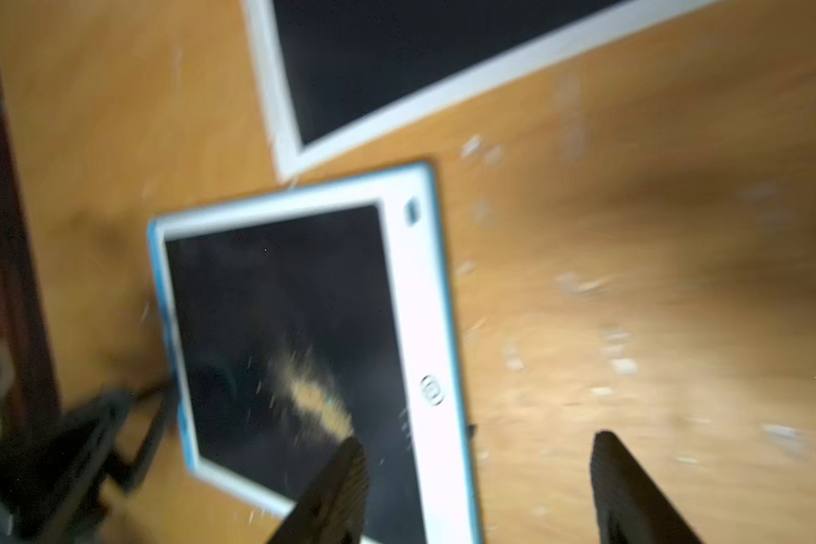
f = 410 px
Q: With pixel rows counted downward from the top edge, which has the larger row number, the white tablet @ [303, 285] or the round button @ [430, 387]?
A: the round button
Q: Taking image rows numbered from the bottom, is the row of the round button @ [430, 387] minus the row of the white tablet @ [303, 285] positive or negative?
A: negative
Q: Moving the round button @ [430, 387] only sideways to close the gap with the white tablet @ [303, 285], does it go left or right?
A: left
